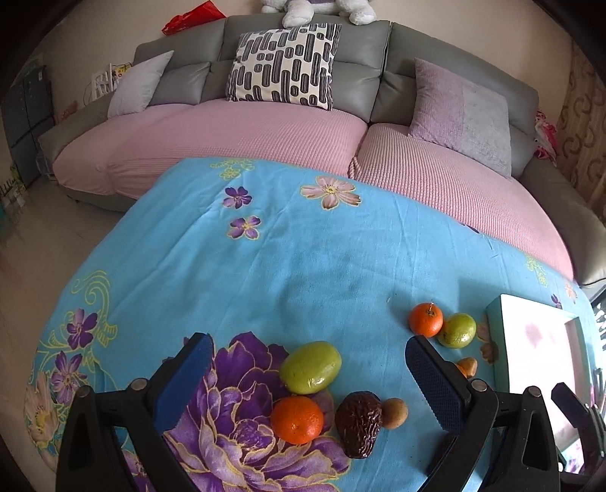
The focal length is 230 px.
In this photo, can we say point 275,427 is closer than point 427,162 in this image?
Yes

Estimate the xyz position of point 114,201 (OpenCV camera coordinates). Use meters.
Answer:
(-0.709, -0.240, 0.615)

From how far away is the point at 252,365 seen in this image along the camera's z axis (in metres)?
0.174

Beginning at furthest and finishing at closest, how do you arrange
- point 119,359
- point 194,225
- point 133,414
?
point 194,225 > point 119,359 > point 133,414

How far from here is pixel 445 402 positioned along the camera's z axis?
0.065 m

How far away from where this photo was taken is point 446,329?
0.191 m

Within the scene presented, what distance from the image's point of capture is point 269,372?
173 millimetres

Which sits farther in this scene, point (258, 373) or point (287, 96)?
point (287, 96)

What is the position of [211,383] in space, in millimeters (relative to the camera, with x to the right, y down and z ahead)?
(-76, 94, 159)

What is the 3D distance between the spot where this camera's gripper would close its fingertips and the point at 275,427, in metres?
0.080

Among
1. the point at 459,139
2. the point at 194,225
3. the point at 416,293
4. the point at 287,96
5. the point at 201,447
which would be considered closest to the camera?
the point at 201,447

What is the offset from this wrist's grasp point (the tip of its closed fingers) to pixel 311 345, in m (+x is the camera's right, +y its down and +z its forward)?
(0.004, 0.024, 0.036)

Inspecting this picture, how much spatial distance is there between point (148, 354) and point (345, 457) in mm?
188

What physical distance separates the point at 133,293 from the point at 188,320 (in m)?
0.075

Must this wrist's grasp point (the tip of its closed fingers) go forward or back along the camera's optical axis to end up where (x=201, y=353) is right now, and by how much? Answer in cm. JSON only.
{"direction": "back", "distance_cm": 3.7}

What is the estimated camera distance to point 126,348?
0.518 ft

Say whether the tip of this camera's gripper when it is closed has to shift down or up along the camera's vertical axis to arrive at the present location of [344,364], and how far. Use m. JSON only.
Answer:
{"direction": "down", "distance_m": 0.049}

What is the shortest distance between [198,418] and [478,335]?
29.6cm

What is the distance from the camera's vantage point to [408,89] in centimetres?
60.0

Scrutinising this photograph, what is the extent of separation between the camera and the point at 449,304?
0.232m

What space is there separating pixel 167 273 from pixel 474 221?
20.20 inches

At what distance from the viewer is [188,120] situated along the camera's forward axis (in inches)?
20.33

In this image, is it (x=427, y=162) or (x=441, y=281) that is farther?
(x=427, y=162)

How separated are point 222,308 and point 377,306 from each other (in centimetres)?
15.0

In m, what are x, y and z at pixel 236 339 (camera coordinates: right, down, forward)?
(-0.060, 0.062, 0.186)

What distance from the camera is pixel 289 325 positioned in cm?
20.3

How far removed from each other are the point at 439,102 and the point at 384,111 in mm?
239
